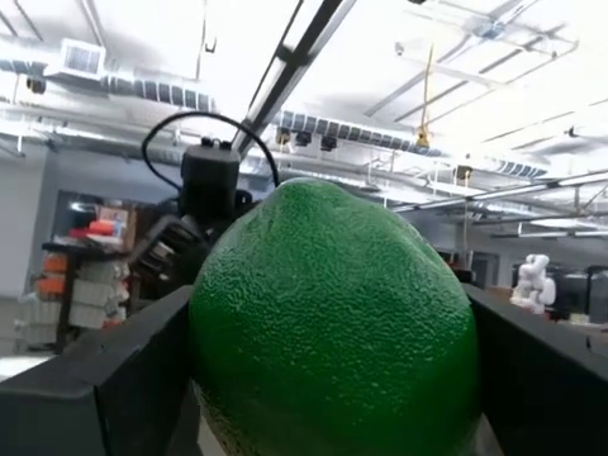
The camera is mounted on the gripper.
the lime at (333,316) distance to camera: 7.9 cm
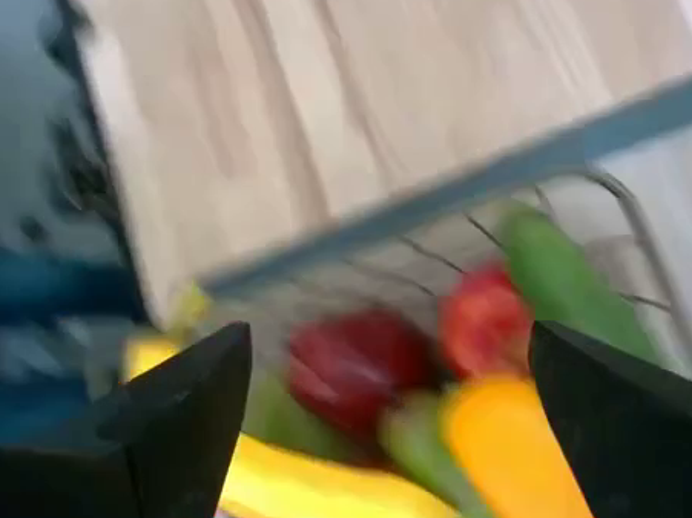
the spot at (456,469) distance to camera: 22.8 cm
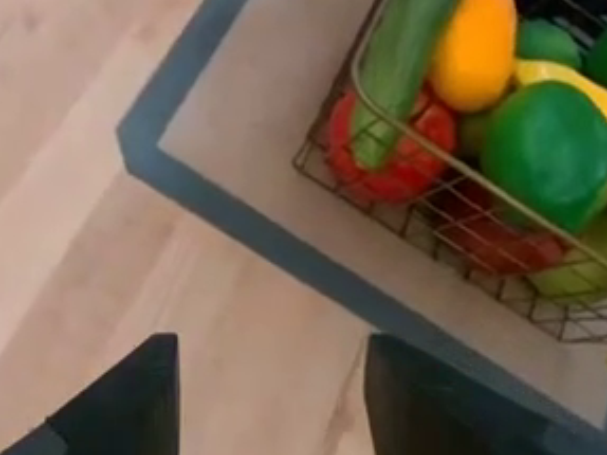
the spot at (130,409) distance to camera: 7.4 cm
